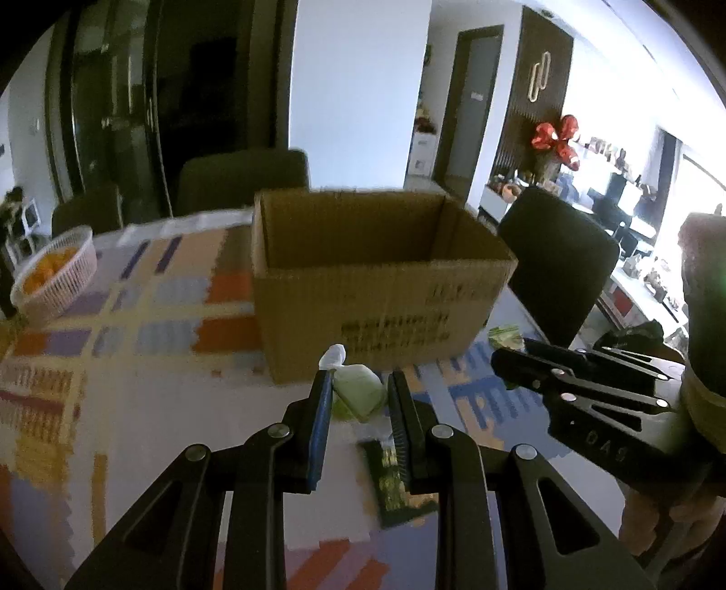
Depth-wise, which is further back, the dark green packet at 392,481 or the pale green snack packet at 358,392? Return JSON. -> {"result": "dark green packet"}
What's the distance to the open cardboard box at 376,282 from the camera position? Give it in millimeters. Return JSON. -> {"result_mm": 190}
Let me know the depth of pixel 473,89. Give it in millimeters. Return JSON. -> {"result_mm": 2006}
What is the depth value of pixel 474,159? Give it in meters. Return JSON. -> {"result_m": 2.368}
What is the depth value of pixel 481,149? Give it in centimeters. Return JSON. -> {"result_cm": 202.2}
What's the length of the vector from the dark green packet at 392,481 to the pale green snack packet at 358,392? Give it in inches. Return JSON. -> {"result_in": 5.5}
